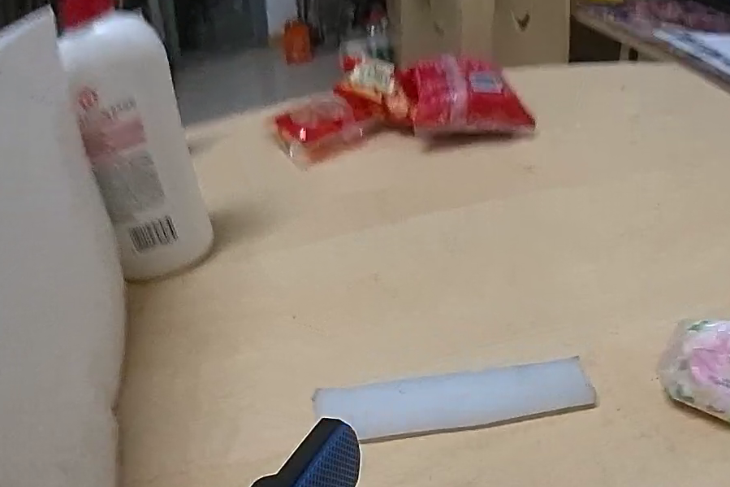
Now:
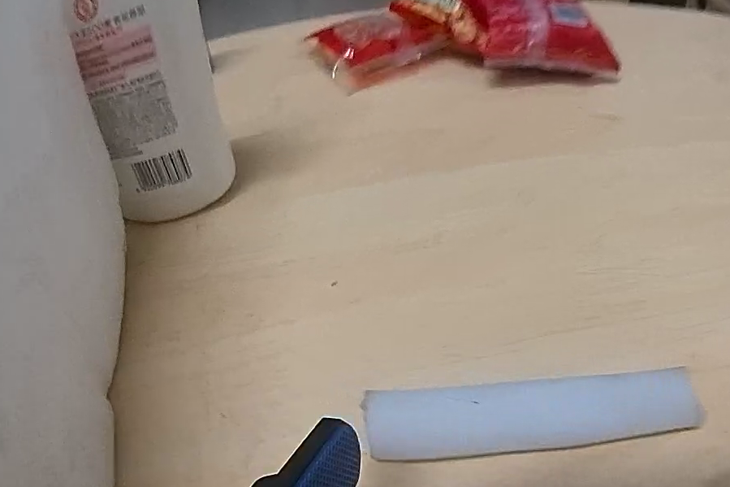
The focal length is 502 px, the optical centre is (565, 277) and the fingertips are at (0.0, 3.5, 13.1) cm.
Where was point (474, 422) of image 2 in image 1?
[402, 409]
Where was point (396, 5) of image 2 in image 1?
[339, 89]
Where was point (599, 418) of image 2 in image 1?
[508, 401]
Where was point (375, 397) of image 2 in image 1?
[323, 393]
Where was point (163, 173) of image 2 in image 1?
[154, 236]
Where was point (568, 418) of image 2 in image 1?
[478, 401]
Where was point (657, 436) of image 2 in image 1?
[557, 414]
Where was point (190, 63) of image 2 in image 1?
[172, 146]
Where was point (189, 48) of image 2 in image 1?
[171, 134]
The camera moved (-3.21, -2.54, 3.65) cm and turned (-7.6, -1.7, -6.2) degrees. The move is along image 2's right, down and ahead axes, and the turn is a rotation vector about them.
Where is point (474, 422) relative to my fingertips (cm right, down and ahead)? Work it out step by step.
Match in image 1: (402, 409)
Lens distortion: small
Without the rotation = (402, 409) rotated by (7.6, 1.7, 6.2) degrees = (413, 322)
Parallax in y = 322 − 422 = -100 px
Pixels from centre = 322 − 277 = 45 px
Depth = (focal length × move down − pixels from centre × move ahead) / parallax = (502 × (-2.54) − 45 × 3.65) / (-100) = (-1275.08 − 164.25) / (-100) = -1439.33 / (-100) = 14.4 cm
Right of the camera ≈ -2.7 cm
Down from the camera ≈ 4.3 cm
From the fingertips = (right, down, depth) − fingertips = (-2.7, 4.3, 14.4) − (0.0, 3.5, 13.1) = (-2.7, 0.8, 1.3) cm
Would closing now pinch that exact spot? maybe
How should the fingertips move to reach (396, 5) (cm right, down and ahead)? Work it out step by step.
Match in image 1: (339, 89)
Lens distortion: too large to triangulate
Depth ≈ 26.0 cm
Right of the camera ≈ -10.3 cm
Down from the camera ≈ -16.6 cm
From the fingertips = (right, down, depth) − fingertips = (-10.3, -16.6, 26.0) − (0.0, 3.5, 13.1) = (-10.3, -20.1, 12.9) cm
Would closing now pinch that exact spot? no
